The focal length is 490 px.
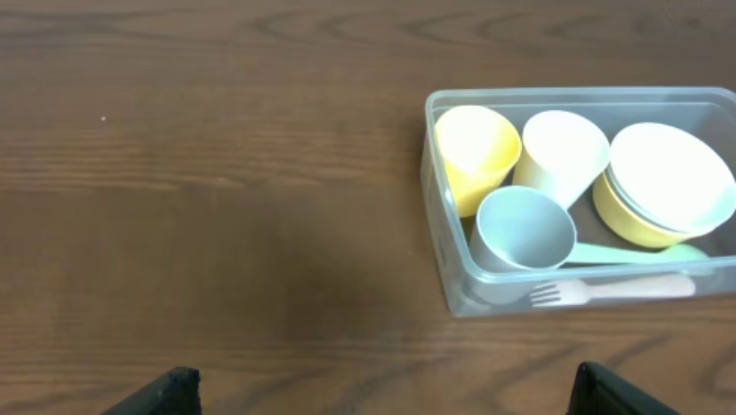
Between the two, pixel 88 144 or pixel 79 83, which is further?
pixel 79 83

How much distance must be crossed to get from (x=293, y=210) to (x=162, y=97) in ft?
0.675

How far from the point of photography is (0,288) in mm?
397

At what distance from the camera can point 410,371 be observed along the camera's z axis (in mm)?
386

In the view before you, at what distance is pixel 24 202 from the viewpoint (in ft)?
1.457

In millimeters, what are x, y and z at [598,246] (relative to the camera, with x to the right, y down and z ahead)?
(220, 37, 462)

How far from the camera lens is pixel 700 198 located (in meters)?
0.431

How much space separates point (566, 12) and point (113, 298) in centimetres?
66.3

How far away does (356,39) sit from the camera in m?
0.610

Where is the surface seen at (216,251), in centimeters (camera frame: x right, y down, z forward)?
(-13.3, 3.9, 43.3)

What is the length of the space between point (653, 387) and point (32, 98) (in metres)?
0.653

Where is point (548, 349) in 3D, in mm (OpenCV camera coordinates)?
(151, 119, 405)

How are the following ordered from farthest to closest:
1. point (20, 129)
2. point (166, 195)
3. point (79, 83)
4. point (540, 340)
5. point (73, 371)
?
point (79, 83)
point (20, 129)
point (166, 195)
point (540, 340)
point (73, 371)

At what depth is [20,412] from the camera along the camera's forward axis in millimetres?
346

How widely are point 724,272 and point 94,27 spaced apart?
2.266 feet

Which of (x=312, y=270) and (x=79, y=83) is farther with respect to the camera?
(x=79, y=83)

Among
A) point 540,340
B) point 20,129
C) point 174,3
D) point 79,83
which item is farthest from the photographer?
point 174,3

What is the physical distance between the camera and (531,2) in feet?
2.272

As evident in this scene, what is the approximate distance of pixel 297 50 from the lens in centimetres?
59.0

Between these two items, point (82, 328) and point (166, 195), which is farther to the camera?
point (166, 195)

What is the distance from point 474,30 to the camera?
64.2 cm

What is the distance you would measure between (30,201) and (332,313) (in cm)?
29.4

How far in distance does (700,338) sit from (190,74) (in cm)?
57.5
